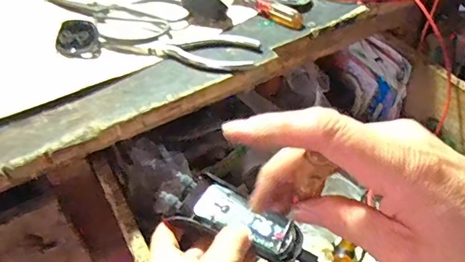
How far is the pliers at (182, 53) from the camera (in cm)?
40.4
